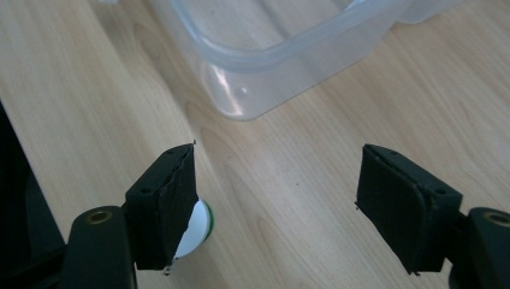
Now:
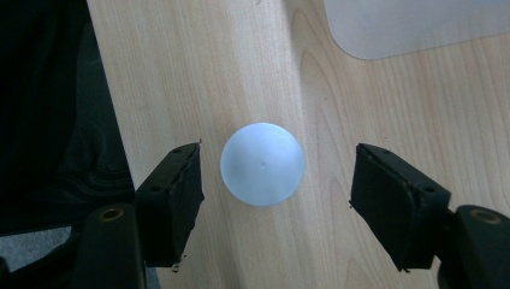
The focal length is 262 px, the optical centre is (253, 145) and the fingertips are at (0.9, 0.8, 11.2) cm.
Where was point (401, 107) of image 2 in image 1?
[289, 143]
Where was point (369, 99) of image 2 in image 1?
[263, 145]
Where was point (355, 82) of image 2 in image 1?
[248, 138]
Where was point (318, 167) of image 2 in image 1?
[243, 214]
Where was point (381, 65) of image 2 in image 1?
[263, 119]
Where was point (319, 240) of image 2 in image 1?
[266, 277]
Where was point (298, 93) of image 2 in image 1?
[207, 160]
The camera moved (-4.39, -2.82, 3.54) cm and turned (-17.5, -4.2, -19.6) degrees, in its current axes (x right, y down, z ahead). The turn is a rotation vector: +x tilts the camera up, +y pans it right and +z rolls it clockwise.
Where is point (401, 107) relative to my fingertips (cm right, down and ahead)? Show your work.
In image 1: (289, 143)
Lens distortion: small
Without the rotation = (289, 143) rotated by (17.5, 4.2, 19.6) degrees = (323, 78)
Disparity in x = 323 - 401 = -78 px
Pixels from centre = 323 - 253 = 70 px
Depth = (focal length * move right - pixels from centre * move ahead) / disparity = (262 * (-4.39) - 70 * 3.54) / (-78) = (-1150.18 - 247.8) / (-78) = -1397.98 / (-78) = 17.9 cm
Right of the camera = (x - centre x) * depth / focal length = (401 - 253) * 17.9 / 262 = 10.1 cm
Down from the camera = (y - centre y) * depth / focal length = (107 - 145) * 17.9 / 262 = -2.6 cm
Offset = (right, down, depth) - fingertips = (10.1, -2.6, 17.9) - (0.9, 0.8, 11.2) = (9.2, -3.4, 6.7) cm
Between the fingers? no
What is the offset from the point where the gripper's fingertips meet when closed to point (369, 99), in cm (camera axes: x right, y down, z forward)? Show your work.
In image 1: (263, 145)
Lens distortion: small
Without the rotation = (263, 145) rotated by (17.5, 4.2, 19.6) degrees = (297, 71)
Disparity in x = 297 - 369 = -72 px
Pixels from centre = 297 - 253 = 44 px
Depth = (focal length * move right - pixels from centre * move ahead) / disparity = (262 * (-4.39) - 44 * 3.54) / (-72) = (-1150.18 - 155.76) / (-72) = -1305.94 / (-72) = 18.1 cm
Right of the camera = (x - centre x) * depth / focal length = (369 - 253) * 18.1 / 262 = 8.0 cm
Down from the camera = (y - centre y) * depth / focal length = (99 - 145) * 18.1 / 262 = -3.2 cm
Offset = (right, down, depth) - fingertips = (8.0, -3.2, 18.1) - (0.9, 0.8, 11.2) = (7.1, -4.0, 6.9) cm
Between the fingers? no
